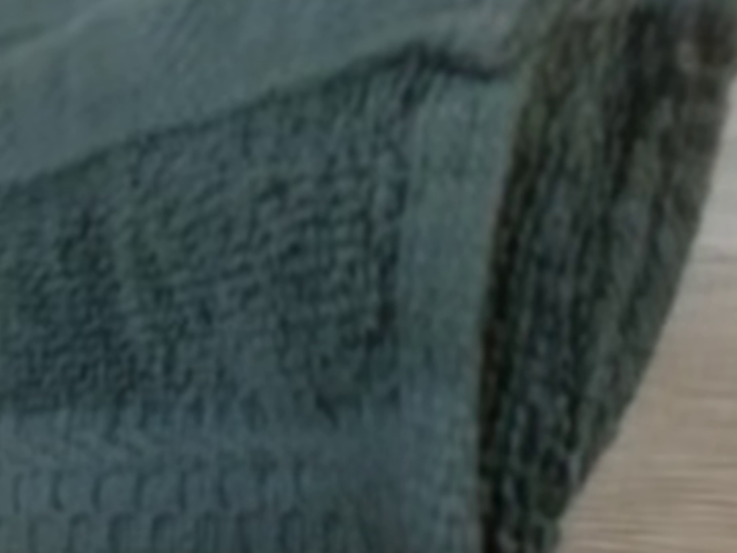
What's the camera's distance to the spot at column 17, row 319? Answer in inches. Approximately 6.4 inches.
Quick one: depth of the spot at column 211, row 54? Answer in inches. Approximately 6.0 inches.
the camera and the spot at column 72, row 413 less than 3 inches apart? No.
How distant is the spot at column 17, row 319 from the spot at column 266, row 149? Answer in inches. Approximately 1.7 inches.
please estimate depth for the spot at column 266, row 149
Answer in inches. Approximately 5.7 inches.
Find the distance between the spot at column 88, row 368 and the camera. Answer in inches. Approximately 6.2 inches.
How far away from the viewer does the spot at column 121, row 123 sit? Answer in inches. Approximately 6.2 inches.
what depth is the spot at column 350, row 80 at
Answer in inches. Approximately 5.6 inches.
